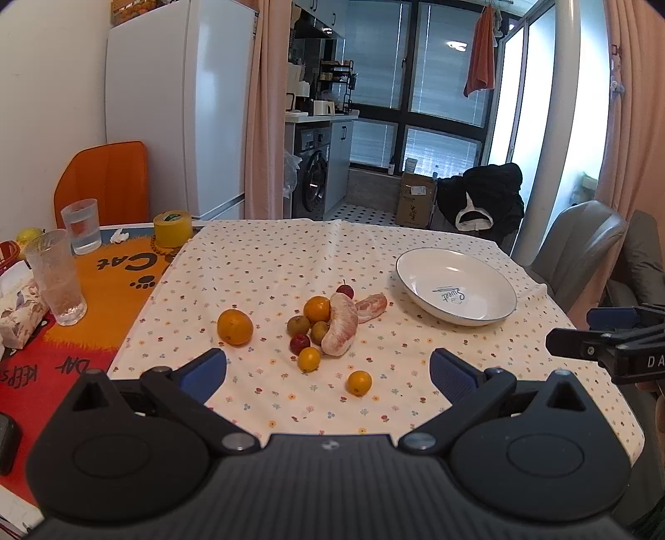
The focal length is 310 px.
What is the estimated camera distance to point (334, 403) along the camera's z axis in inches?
11.65

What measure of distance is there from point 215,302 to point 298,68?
1730 mm

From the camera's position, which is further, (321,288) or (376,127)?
(376,127)

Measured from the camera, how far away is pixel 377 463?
0.053 meters

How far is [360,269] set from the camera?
0.534 metres

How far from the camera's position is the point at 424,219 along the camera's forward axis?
259.8 centimetres

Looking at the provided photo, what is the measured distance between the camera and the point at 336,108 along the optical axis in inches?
97.41

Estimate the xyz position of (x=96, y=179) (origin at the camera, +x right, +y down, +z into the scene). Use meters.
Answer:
(-0.902, -0.380, 0.898)

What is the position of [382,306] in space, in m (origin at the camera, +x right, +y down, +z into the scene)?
(0.072, 0.040, 0.422)

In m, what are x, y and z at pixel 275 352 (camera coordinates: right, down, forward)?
(-0.063, 0.087, 0.350)

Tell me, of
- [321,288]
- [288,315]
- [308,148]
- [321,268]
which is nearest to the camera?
[288,315]

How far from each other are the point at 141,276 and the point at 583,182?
1723 millimetres

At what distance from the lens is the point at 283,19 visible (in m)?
1.004

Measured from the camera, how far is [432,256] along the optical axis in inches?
21.12

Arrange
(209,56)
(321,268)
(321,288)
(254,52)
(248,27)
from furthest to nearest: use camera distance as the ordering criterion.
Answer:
(254,52), (248,27), (209,56), (321,268), (321,288)

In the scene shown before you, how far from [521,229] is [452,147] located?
163.6 centimetres

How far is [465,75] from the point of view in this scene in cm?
219.1

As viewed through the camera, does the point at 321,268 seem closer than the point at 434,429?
No

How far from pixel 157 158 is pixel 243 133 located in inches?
15.25

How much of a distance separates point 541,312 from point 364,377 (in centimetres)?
38.1

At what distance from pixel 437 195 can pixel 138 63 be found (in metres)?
1.417

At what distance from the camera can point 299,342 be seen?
1.141 ft
